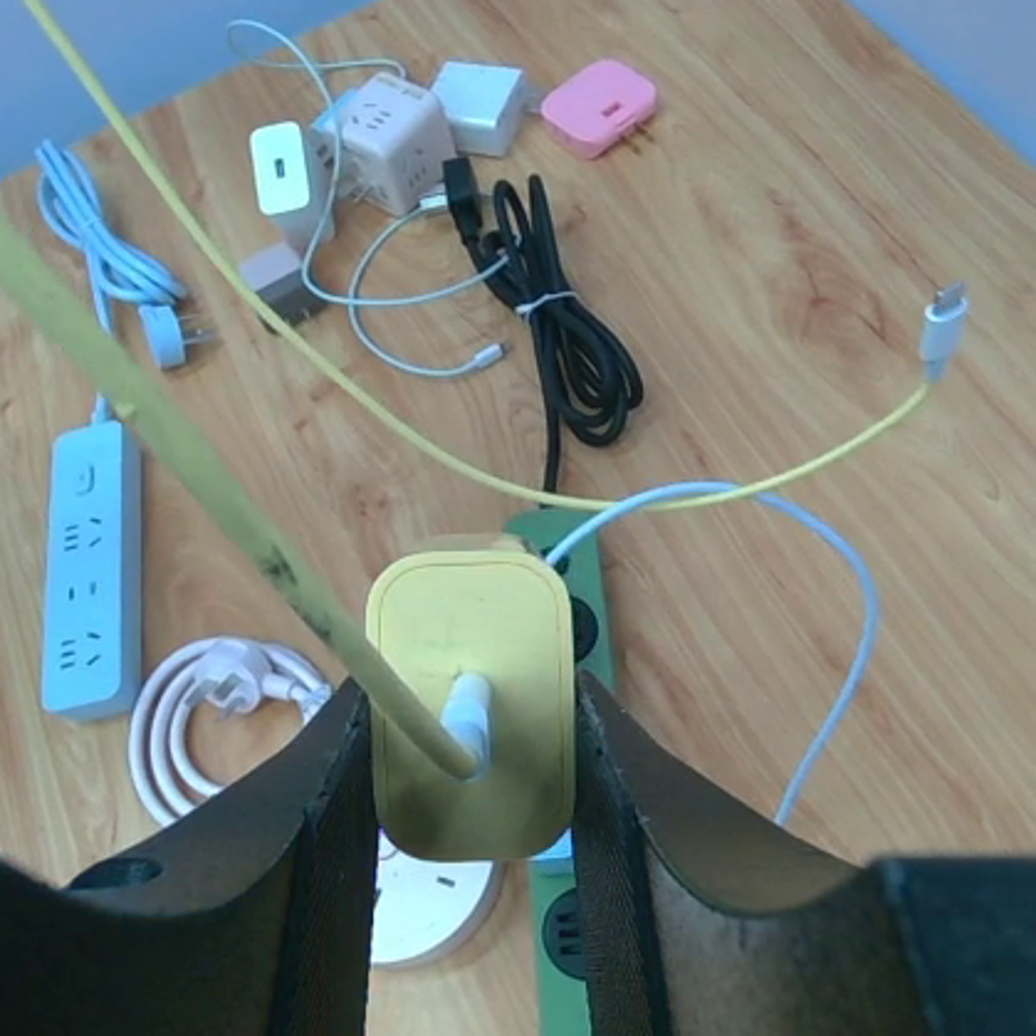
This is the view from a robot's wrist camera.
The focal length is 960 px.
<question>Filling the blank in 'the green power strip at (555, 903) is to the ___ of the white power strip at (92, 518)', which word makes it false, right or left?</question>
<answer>Left.</answer>
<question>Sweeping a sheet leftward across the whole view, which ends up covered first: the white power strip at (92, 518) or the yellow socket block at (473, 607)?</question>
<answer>The yellow socket block.</answer>
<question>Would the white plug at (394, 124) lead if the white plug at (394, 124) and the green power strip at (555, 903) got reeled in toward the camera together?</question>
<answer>No.</answer>
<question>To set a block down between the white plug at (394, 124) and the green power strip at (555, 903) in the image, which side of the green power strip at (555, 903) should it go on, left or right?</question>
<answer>Left.</answer>
